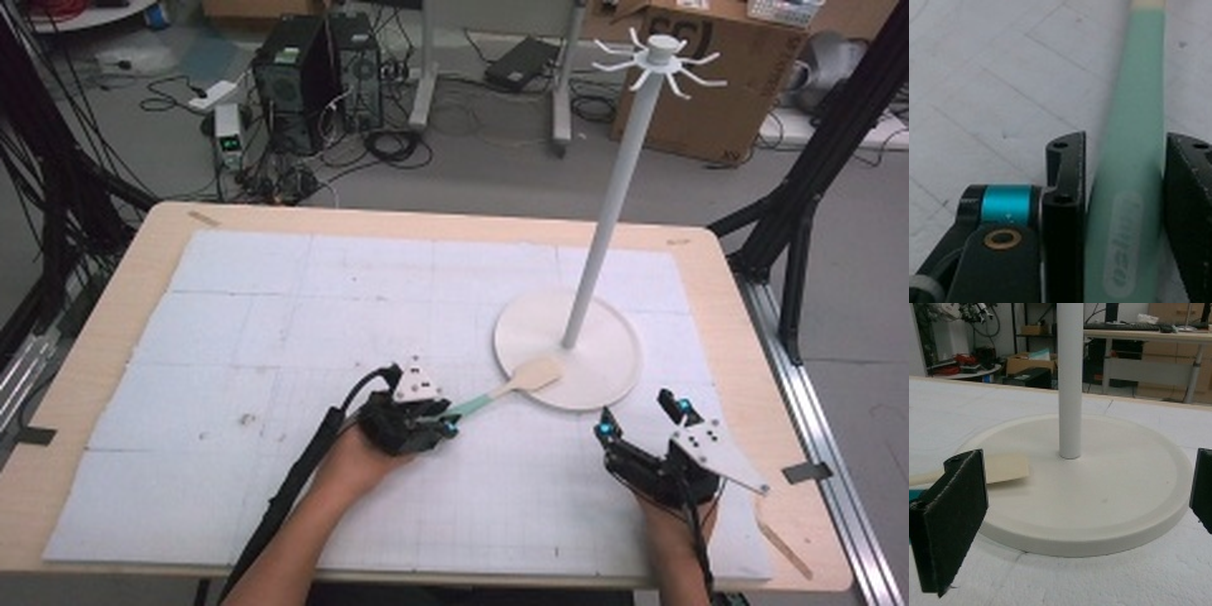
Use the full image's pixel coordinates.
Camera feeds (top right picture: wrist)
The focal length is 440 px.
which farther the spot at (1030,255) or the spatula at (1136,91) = spatula at (1136,91)
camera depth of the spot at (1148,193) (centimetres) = 9
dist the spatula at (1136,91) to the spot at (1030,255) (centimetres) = 6
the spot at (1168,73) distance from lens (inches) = 5
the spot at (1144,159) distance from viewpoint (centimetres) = 10
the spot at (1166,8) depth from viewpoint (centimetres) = 15
